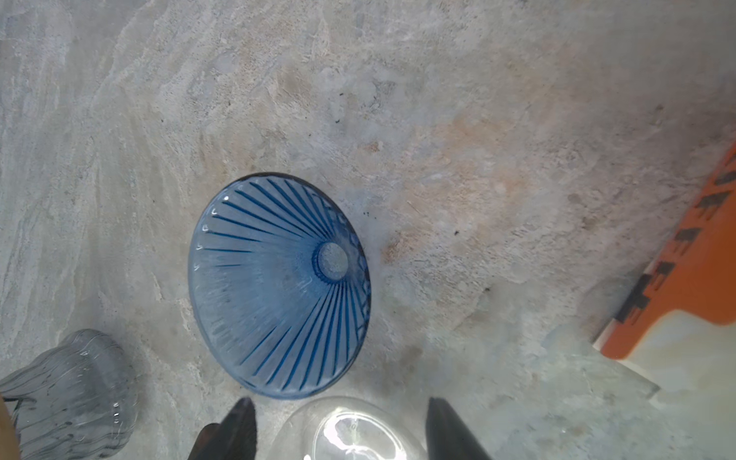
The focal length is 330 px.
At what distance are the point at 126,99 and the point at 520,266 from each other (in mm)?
334

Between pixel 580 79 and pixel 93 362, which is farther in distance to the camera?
pixel 93 362

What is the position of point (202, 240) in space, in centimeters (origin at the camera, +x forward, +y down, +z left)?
(16.0, 0.5, 8.4)

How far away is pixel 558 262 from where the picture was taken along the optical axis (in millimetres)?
182

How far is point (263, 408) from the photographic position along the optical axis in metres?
0.248

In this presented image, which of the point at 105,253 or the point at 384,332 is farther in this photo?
the point at 105,253

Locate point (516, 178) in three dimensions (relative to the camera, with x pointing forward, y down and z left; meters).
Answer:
(0.185, -0.026, -0.078)

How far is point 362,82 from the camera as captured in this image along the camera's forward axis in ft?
0.684

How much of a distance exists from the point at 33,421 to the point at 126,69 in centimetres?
26.9

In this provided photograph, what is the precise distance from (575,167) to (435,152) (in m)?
0.070

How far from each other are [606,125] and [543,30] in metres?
0.055

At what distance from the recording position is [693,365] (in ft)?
0.382

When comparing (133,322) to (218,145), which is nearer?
(218,145)

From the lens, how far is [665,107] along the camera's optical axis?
164mm

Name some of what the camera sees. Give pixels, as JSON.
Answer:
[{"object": "blue glass dripper", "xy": [276, 285]}]

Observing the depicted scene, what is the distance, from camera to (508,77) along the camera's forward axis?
0.602 feet

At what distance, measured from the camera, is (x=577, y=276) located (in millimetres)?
180

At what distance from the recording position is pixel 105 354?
27.1 centimetres
